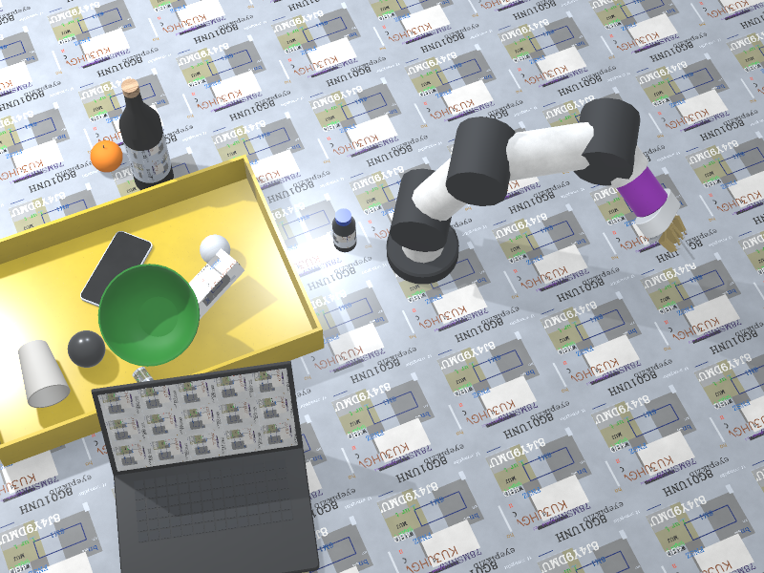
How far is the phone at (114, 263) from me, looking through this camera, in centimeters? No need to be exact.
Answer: ~287 centimetres.
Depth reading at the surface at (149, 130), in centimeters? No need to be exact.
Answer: ~279 centimetres.
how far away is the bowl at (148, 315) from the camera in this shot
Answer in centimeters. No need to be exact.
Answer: ~276 centimetres.
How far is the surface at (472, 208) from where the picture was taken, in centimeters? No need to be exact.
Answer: ~293 centimetres.
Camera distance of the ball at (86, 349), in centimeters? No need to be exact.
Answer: ~273 centimetres.
